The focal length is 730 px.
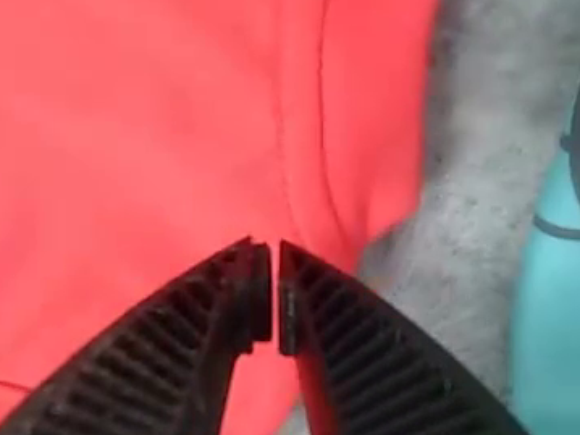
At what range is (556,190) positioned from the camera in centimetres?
14.6

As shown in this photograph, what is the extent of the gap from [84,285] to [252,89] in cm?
6.1

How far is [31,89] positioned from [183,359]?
72mm

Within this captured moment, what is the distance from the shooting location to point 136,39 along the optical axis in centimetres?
13.9

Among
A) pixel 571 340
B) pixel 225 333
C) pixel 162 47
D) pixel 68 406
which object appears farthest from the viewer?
pixel 571 340

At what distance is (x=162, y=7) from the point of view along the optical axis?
135 millimetres

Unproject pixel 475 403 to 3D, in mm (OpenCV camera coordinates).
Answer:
(23, 23, 93)

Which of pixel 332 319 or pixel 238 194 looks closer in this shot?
pixel 332 319

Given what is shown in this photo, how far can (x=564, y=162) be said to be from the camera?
0.467 ft

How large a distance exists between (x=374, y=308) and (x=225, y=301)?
0.076 feet

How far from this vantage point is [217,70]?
0.460 feet

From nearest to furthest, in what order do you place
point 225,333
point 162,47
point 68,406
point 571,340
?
point 68,406 → point 225,333 → point 162,47 → point 571,340

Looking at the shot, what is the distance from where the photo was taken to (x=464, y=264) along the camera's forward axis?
0.555ft

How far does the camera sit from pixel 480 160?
0.507 feet

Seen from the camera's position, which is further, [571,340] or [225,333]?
[571,340]

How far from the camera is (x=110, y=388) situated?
9.6 centimetres

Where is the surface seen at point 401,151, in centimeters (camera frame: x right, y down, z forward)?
(2.2, -1.3, 14.3)

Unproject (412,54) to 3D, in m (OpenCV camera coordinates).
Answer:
(0.023, -0.031, 0.135)

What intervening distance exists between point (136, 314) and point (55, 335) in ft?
0.239

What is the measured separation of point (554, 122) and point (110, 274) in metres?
0.101

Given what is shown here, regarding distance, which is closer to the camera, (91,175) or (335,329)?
(335,329)

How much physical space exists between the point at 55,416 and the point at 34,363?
0.093 meters

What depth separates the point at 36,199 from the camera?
0.159m
